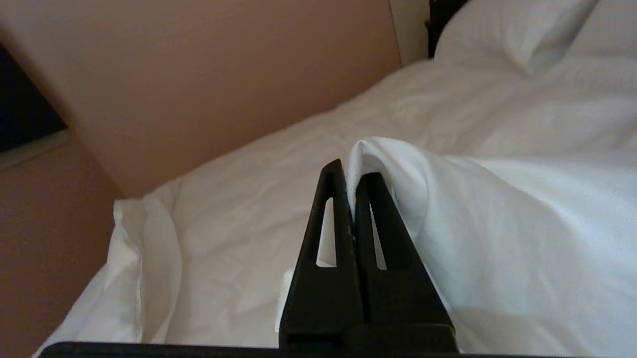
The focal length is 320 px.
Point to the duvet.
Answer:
(498,223)

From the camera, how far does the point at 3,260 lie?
1.236 meters
